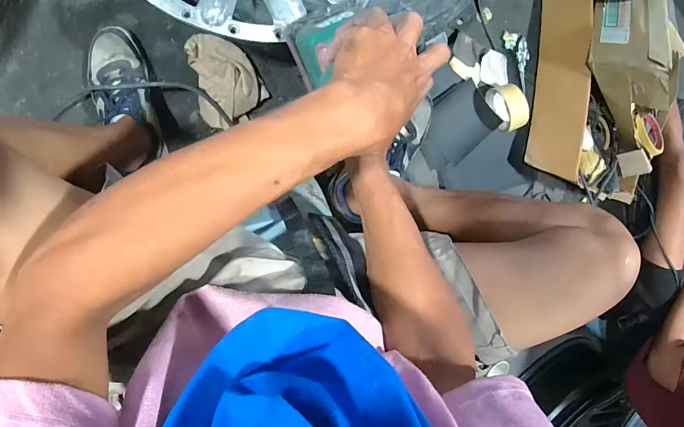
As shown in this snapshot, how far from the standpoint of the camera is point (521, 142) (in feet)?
2.409

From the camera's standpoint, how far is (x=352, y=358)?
22.3cm

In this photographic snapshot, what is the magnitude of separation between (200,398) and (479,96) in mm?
695

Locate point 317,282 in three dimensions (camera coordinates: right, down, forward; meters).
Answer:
(-0.021, 0.063, 0.341)

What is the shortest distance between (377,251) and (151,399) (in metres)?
0.262

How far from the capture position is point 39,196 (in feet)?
0.682

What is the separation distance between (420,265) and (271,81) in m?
0.386

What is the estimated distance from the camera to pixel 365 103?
0.255m

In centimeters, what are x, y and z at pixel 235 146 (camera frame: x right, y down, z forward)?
(-6.1, -4.0, 21.3)

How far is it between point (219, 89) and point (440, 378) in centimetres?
48.3

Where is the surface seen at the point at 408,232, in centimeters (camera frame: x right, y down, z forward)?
(6.7, 1.8, 38.0)

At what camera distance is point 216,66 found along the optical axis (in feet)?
1.694

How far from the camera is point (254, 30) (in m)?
0.384

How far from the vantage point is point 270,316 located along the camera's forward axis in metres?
0.241

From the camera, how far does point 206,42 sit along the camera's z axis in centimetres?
51.3

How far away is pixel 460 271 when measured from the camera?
398 mm
